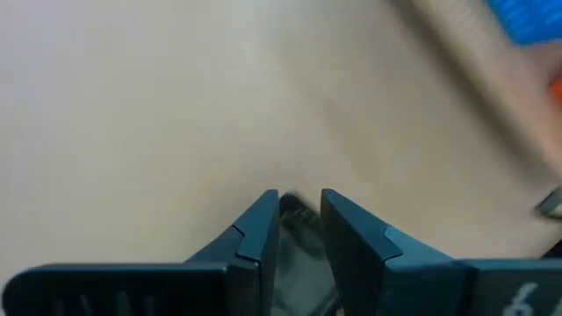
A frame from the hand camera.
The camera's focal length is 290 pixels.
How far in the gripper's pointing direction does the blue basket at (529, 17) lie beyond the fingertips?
Estimated 0.138 m.

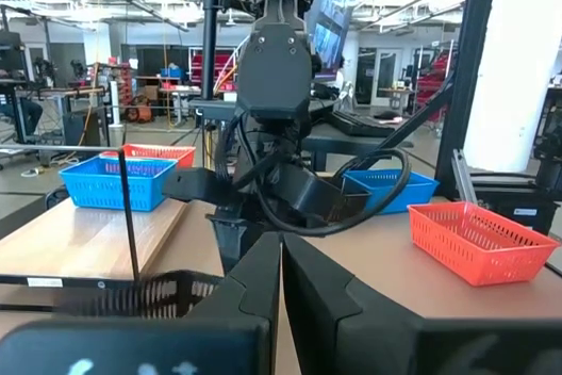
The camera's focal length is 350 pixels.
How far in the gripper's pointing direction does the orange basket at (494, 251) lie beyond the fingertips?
Estimated 0.281 m.

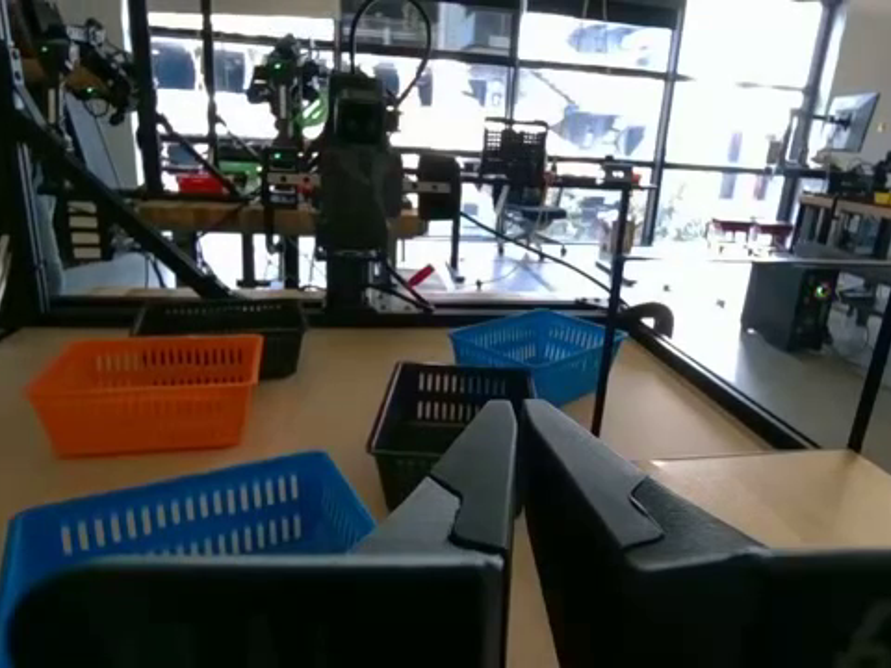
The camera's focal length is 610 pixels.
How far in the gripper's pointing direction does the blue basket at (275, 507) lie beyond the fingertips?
Estimated 0.213 m.

